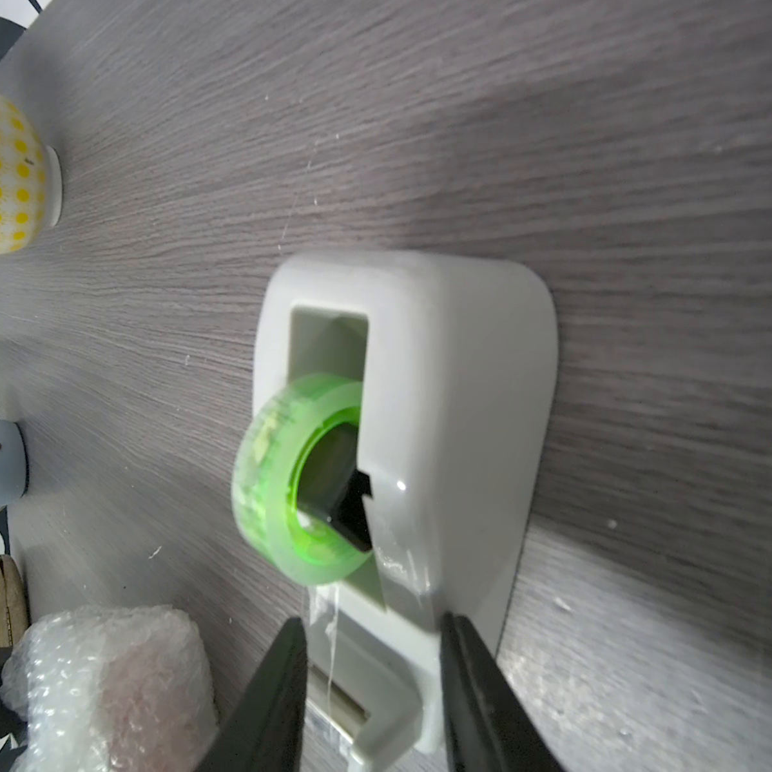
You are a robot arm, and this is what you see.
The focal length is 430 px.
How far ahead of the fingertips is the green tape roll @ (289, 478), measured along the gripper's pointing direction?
roughly 0.4 inches
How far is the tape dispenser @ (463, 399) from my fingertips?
roughly 2.1 inches
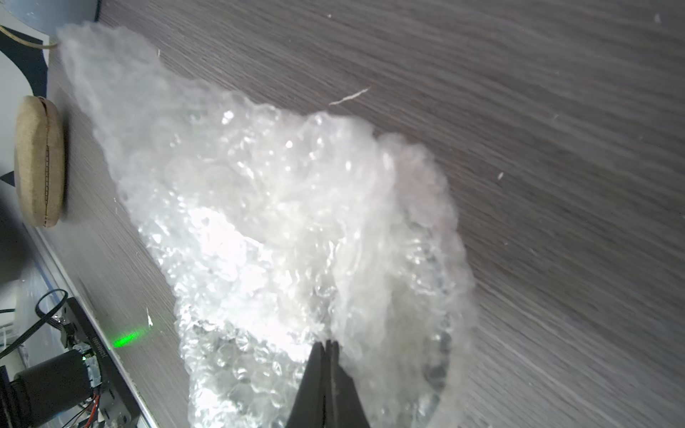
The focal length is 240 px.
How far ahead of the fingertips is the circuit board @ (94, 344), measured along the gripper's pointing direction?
roughly 5.8 inches
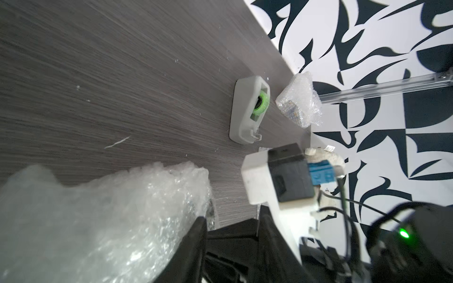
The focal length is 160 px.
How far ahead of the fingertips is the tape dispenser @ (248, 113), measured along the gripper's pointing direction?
roughly 8.2 inches
